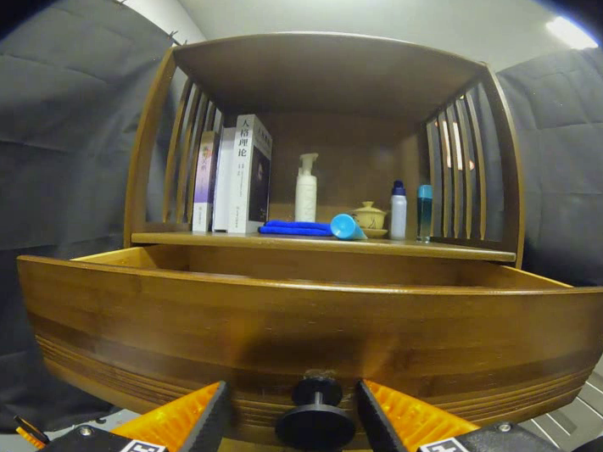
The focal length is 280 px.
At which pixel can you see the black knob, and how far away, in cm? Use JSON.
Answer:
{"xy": [315, 417], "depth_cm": 9.3}

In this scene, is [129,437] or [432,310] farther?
[432,310]

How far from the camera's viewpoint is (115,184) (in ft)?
2.822

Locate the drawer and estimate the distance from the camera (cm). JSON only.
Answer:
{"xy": [319, 334], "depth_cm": 12.4}

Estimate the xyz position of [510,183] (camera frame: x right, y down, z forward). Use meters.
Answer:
(0.303, -0.087, 0.318)

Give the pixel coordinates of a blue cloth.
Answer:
(295,228)

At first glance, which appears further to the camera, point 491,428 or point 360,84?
point 360,84

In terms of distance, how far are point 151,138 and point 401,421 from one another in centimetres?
45.3

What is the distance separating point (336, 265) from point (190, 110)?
0.436 metres

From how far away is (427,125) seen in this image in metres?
0.639

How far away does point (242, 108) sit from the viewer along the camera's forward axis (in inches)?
25.62

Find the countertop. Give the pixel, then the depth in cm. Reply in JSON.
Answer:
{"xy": [463, 249], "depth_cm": 30.8}

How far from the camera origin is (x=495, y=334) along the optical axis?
0.389 ft

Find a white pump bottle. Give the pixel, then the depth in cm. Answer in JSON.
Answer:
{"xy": [306, 188], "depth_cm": 56.8}

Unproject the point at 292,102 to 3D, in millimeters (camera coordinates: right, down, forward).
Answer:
(-20, -353, 622)

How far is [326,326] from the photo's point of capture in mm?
123

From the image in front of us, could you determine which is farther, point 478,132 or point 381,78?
point 381,78

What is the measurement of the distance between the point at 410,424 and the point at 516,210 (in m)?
0.370

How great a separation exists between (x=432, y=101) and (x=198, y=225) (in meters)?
0.598

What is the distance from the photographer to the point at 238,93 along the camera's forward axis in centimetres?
56.8

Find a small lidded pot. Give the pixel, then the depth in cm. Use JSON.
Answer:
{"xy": [370, 217], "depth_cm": 54.7}

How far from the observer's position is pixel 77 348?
13.5cm

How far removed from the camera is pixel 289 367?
0.412 feet
